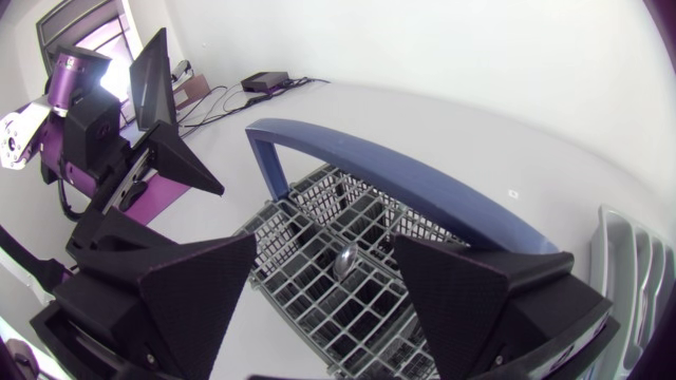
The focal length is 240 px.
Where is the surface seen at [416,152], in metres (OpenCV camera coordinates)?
(0.169, -0.049, 0.437)

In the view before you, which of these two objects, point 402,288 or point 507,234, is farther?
point 402,288

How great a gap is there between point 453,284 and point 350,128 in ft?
1.708

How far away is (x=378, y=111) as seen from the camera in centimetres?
59.4

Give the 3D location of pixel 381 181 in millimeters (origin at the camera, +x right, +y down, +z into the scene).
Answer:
(20, 1, 89)

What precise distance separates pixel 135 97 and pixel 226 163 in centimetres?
86.0

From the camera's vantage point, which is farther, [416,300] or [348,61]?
[348,61]

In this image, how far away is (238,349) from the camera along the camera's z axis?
8.81 inches

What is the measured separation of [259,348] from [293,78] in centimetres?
102.3

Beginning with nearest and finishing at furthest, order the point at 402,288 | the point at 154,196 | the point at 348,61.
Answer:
the point at 402,288, the point at 154,196, the point at 348,61

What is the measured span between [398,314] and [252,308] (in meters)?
0.213

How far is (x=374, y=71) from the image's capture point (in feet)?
2.289

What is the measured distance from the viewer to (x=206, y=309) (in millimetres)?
59

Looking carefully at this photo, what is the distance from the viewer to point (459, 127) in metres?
0.471

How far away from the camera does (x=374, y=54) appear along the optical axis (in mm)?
653

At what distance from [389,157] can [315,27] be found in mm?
830

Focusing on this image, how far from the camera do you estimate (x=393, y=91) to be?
2.244ft

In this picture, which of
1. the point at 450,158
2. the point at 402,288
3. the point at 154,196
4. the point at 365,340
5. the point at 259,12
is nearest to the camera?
the point at 365,340

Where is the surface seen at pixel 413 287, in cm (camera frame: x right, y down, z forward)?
(3.3, 4.3, 8.3)

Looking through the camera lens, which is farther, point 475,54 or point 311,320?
point 475,54

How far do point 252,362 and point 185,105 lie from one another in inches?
81.71

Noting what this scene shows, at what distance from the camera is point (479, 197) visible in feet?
0.232

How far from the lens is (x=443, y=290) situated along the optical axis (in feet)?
0.207
